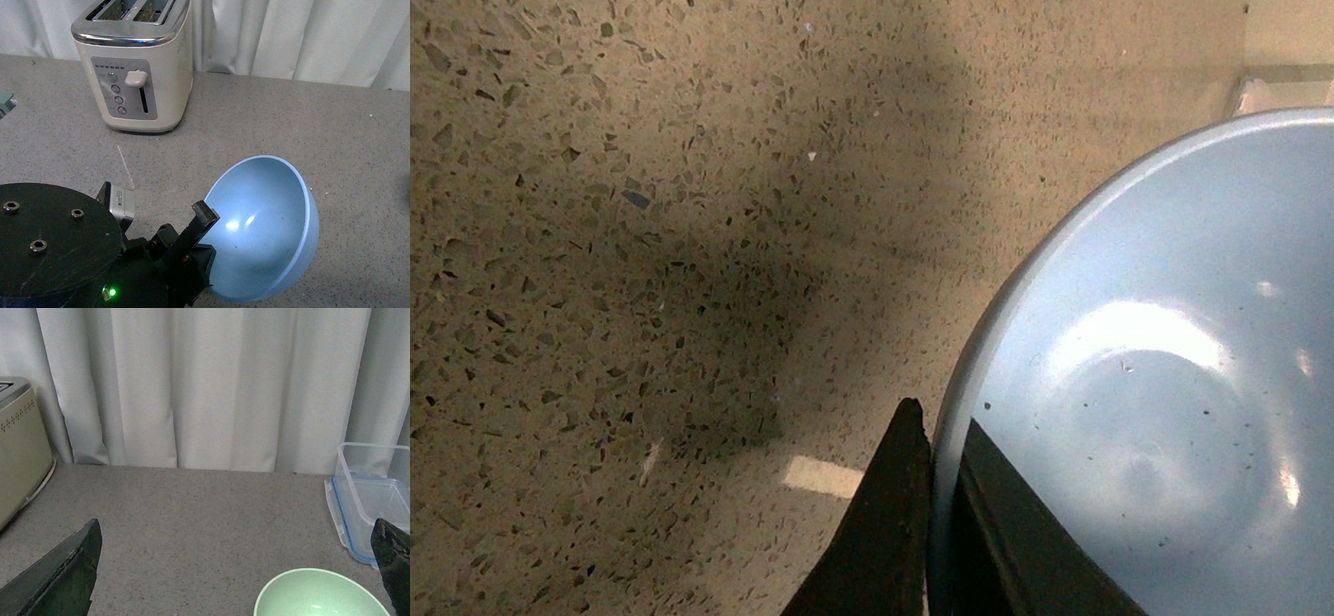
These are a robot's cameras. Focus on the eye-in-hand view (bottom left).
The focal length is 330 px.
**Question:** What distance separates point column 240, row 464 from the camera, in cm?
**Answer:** around 63.2 cm

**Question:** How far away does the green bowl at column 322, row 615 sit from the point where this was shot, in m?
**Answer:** around 0.371 m

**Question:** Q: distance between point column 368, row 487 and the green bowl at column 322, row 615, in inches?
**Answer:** around 11.8 in

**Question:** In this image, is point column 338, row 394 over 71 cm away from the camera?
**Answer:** nope

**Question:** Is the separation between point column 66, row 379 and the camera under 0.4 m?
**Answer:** nope

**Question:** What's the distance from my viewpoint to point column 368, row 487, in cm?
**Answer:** around 59.1 cm

